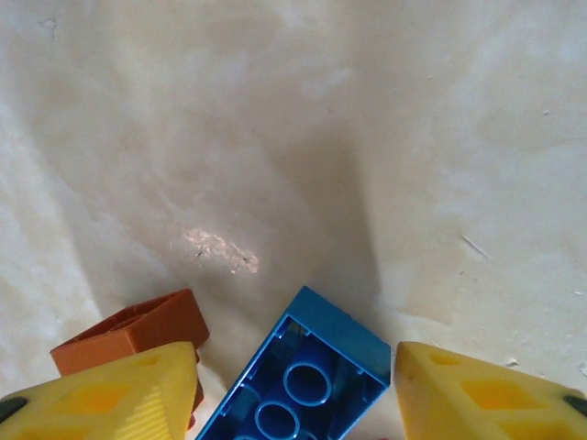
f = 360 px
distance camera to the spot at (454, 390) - 2.6 inches
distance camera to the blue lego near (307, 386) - 3.9 inches
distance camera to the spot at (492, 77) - 3.5 inches
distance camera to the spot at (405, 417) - 3.3 inches
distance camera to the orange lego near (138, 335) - 3.9 inches
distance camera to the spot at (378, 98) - 3.9 inches
